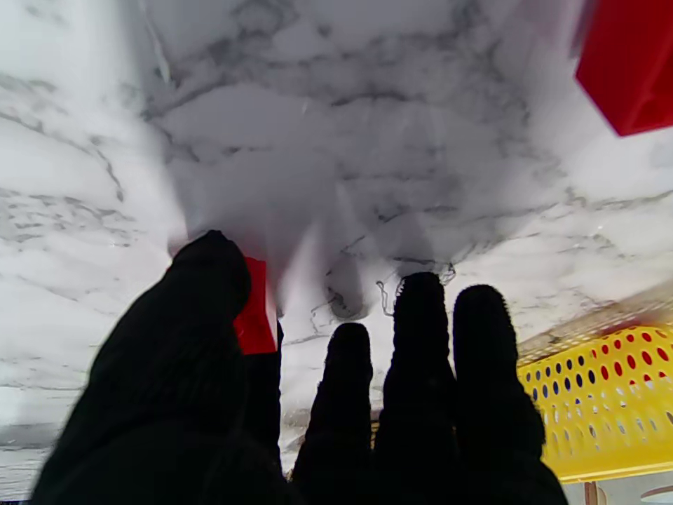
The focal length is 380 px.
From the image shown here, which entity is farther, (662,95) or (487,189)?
(487,189)

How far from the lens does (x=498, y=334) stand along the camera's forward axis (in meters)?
0.109

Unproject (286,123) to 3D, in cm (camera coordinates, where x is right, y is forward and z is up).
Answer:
(-1.1, 8.7, 2.9)

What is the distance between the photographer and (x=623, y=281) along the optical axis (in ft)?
0.561

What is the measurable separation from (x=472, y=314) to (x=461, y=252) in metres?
0.032

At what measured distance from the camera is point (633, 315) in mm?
205

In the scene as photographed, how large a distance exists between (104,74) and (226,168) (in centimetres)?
3.1

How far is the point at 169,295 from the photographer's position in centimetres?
7.4

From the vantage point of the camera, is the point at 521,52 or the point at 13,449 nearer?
the point at 521,52

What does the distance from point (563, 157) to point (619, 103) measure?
0.040 m

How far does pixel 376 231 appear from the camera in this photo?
0.404 feet

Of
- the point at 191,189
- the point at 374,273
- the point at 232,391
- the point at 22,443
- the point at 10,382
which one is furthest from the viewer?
the point at 22,443

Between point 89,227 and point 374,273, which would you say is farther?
point 374,273

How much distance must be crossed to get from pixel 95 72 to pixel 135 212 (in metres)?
0.040

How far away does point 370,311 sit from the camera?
0.170 metres

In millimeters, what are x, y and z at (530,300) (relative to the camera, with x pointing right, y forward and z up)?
(89, 177, -22)

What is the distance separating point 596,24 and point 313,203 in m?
0.071

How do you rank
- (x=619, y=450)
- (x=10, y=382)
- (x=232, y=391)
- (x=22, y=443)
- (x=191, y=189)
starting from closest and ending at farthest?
(x=232, y=391), (x=191, y=189), (x=619, y=450), (x=10, y=382), (x=22, y=443)

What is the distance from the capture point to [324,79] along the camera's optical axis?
0.262ft

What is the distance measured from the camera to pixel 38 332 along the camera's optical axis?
15.6cm

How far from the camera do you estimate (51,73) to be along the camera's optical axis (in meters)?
0.072

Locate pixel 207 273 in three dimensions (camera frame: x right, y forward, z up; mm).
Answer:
(-27, 80, -5)

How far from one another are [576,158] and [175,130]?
0.103 m
